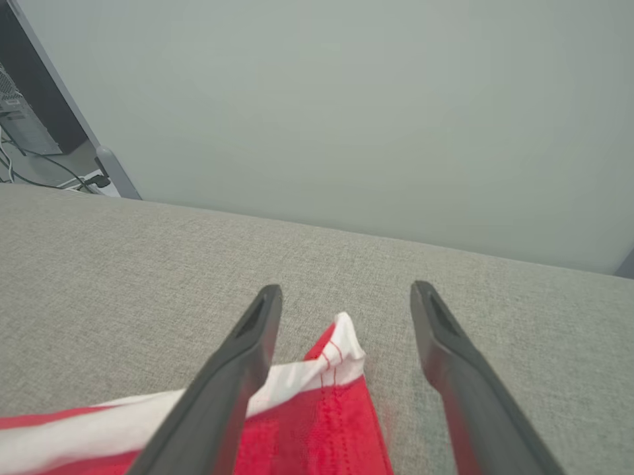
### Which one is closer to the lens, the spot at (7, 363) or the spot at (564, 426), in this image? Answer in a sentence.
It looks like the spot at (564, 426) is nearer.

### How far away does the spot at (117, 225) sit from the point where this was shot? Answer in a sentence.
I'd say 0.262 m.

### Let me know the depth of the spot at (86, 274). Tell me briefly.
0.217 m or so.

### Determine the additional camera distance of the spot at (565, 315) over the spot at (617, 379). Answer in a sentence.
It's 0.030 m deeper.

